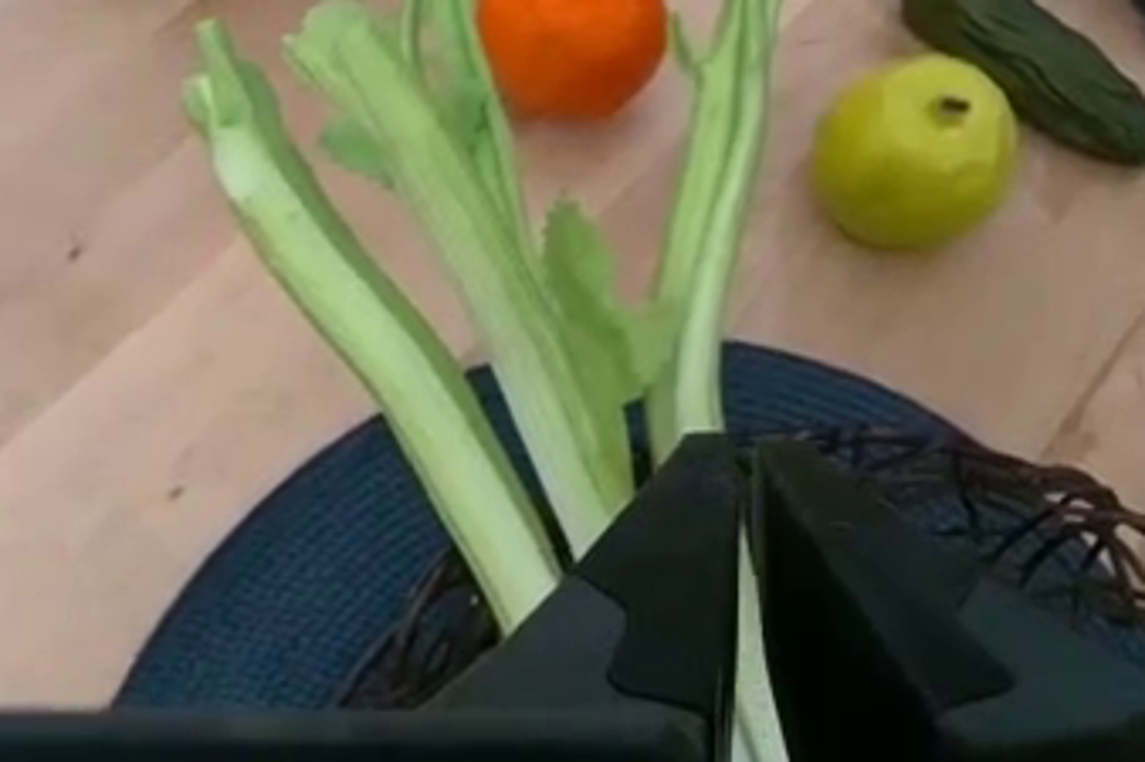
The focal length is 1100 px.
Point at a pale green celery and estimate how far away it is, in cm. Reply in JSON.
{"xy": [343, 292], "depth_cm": 24.0}
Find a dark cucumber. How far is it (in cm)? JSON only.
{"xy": [970, 8], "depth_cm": 45.3}
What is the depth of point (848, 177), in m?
0.405
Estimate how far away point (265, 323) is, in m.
0.405
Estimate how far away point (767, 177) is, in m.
0.447
